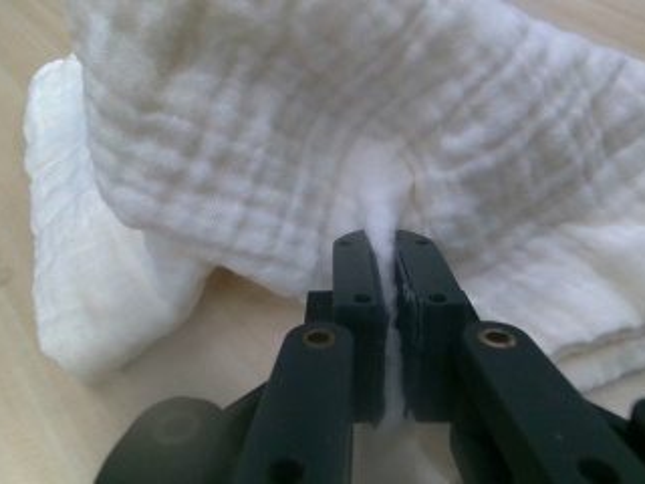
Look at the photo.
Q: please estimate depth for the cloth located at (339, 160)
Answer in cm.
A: 9.9 cm.
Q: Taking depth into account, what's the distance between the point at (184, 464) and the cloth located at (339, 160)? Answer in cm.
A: 6.8 cm.
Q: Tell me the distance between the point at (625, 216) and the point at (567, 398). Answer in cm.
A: 5.6 cm.
